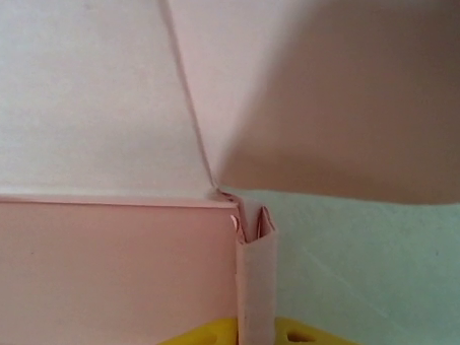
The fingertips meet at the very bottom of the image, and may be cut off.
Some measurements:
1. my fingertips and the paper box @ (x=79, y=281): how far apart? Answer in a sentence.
The distance from the fingertips to the paper box @ (x=79, y=281) is 53 mm.
